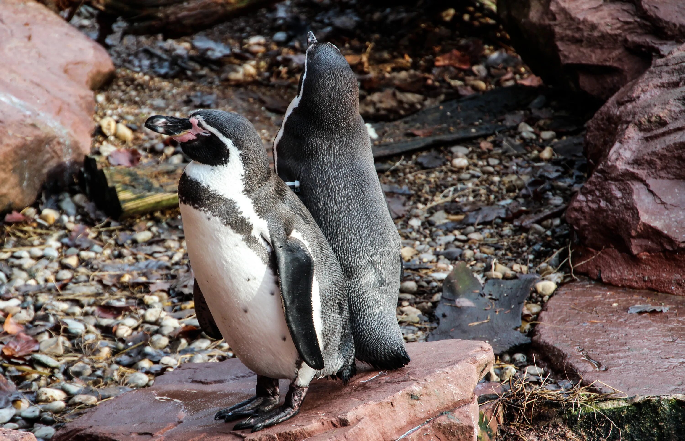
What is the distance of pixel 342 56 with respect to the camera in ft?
17.3

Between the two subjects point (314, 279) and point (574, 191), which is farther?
point (574, 191)

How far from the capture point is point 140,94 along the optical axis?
11359 mm

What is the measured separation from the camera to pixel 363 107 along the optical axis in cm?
1145

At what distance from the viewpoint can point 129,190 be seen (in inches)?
352

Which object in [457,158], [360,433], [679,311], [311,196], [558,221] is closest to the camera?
[360,433]

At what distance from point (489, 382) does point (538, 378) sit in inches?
12.8

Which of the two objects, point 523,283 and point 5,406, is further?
point 523,283

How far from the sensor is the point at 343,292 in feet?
15.7

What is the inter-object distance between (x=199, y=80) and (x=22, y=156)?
388 cm

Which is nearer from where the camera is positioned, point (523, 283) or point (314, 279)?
point (314, 279)

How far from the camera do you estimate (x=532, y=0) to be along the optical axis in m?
10.4

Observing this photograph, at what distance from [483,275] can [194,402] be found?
2934mm

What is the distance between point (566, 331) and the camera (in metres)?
6.51

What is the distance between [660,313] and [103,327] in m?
2.98

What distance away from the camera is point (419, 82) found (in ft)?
40.2

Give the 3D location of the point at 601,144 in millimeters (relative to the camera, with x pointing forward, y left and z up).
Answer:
(8375, -1649, 481)

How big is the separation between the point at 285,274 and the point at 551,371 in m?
2.30

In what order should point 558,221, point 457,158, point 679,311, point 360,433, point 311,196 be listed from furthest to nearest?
point 457,158
point 558,221
point 679,311
point 311,196
point 360,433

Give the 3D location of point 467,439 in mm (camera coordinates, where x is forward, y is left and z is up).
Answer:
(4516, -428, -749)

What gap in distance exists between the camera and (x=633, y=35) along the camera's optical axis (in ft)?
31.6

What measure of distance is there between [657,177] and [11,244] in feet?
13.1

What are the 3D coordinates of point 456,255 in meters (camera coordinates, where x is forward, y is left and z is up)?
(8.39, -0.72, -0.22)
